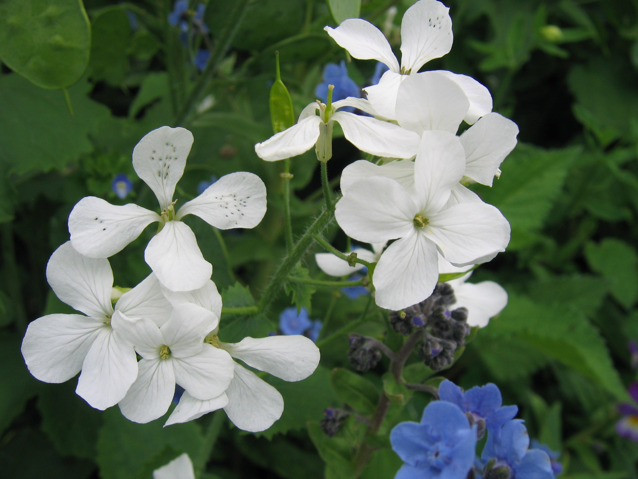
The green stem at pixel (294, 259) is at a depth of 122 millimetres.
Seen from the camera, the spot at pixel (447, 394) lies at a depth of 116 millimetres.
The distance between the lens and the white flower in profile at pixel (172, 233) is 112 millimetres.
